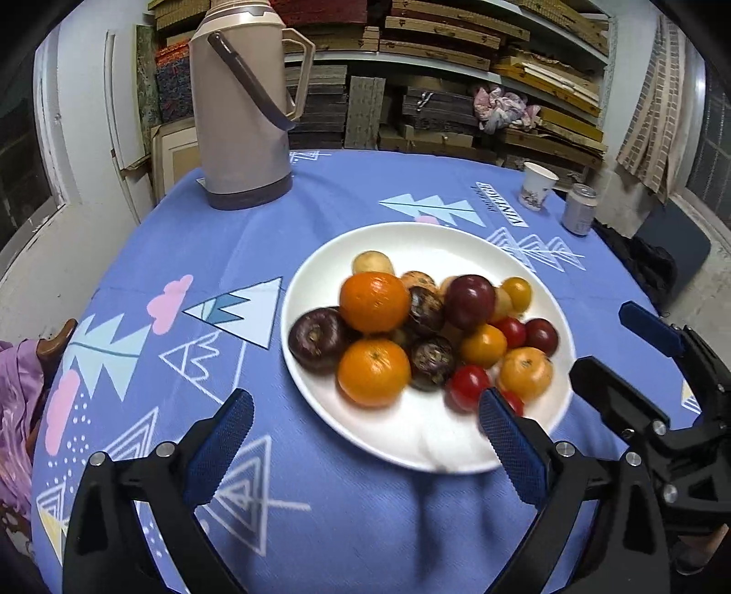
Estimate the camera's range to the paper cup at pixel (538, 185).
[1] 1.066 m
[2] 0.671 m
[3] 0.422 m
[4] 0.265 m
3
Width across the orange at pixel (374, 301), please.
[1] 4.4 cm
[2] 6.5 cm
1
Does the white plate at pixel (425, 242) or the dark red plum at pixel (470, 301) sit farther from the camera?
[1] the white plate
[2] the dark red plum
1
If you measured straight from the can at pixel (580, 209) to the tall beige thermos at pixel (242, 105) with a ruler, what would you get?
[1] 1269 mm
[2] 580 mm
2
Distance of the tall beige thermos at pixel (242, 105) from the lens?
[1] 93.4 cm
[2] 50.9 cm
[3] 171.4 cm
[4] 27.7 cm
4
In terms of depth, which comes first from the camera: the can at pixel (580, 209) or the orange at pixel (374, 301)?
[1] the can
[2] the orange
2
